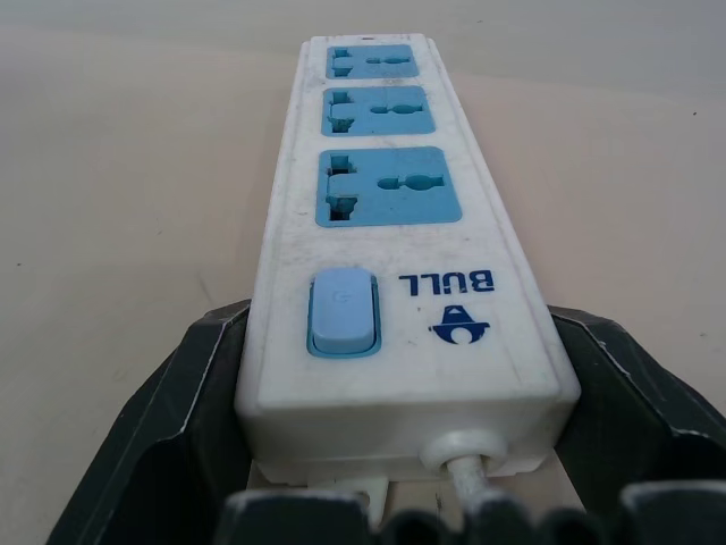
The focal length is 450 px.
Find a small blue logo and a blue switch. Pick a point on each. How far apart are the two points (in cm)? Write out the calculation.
Small blue logo: at (463, 323), depth ≈ 7.7 cm
Blue switch: at (343, 311), depth ≈ 7.6 cm
Difference in the image plane ≈ 2.1 cm
Depth difference = 7.7 − 7.6 = 0.1 cm
Total distance = √(difference in the image plane² + depth difference²) = √(2.1² + 0.1²) = 2.1 cm
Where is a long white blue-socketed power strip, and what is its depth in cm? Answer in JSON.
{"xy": [391, 237], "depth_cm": 9.3}
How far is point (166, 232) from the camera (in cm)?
13.7
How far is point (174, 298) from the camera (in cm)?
12.0
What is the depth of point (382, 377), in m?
0.07
